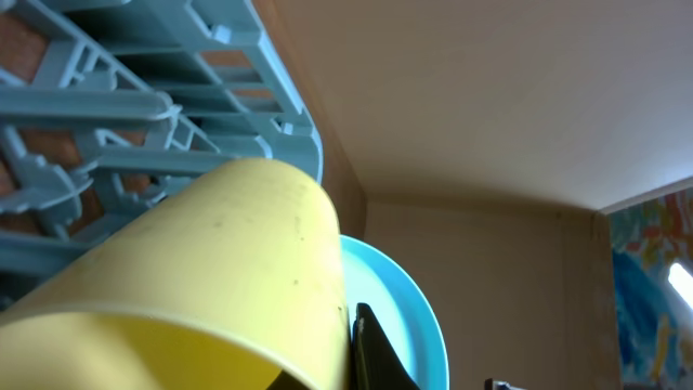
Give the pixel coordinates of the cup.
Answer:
[217, 270]

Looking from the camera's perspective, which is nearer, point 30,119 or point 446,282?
point 30,119

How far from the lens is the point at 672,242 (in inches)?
96.29

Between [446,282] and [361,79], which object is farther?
[446,282]

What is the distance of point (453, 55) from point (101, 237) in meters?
0.427

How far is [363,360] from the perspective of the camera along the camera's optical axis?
0.208ft

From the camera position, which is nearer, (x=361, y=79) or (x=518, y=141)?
(x=361, y=79)

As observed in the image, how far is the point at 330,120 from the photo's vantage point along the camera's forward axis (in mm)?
664

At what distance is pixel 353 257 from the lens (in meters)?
0.244

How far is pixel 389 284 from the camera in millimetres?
249

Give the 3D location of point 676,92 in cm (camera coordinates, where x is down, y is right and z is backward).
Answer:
(-13.9, 44.3, -46.8)

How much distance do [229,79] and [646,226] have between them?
321.5 cm

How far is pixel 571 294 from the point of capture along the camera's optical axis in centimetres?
107.6

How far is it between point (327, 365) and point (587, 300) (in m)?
1.279

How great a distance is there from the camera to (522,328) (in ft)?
3.526

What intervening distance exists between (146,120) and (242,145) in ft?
0.499

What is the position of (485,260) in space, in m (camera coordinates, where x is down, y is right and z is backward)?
(0.209, 0.450, -1.137)

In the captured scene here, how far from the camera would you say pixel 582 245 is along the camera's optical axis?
110.1 centimetres
